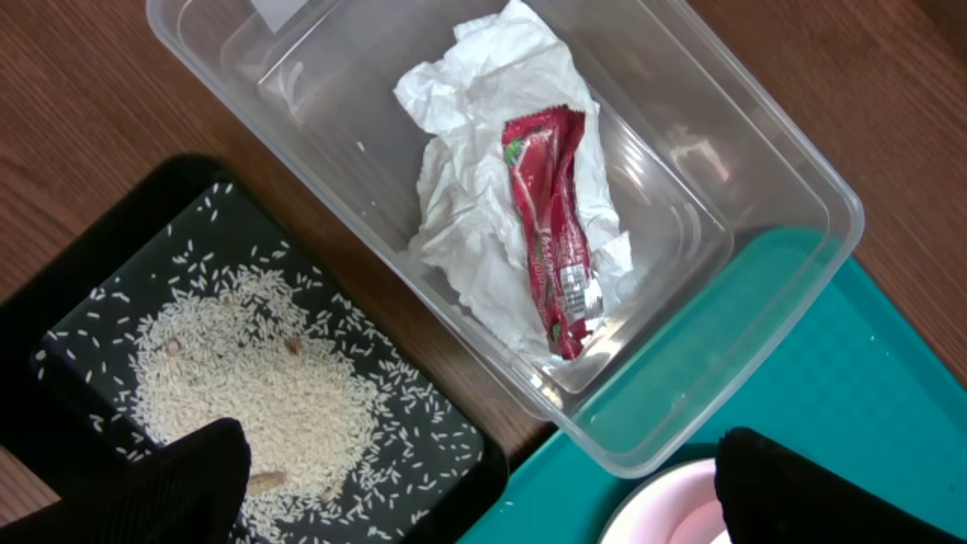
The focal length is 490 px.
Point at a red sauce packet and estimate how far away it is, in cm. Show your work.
Position in the image: (541, 135)
Opposite edges: (541, 112), (563, 358)
Size in pixels = √((563 - 541)² + (358 - 112)²) = 247 px
Actual size ≈ 13.5 cm
Distance from the camera = focal length × actual size / size in pixels = 490 × 13.5 / 247 = 26.8 cm
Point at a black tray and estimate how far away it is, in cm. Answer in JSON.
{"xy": [115, 262], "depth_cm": 29.7}
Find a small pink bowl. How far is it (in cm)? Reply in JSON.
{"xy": [670, 514], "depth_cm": 33.3}
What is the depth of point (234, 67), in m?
0.299
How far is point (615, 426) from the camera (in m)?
0.330
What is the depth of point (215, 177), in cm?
30.3
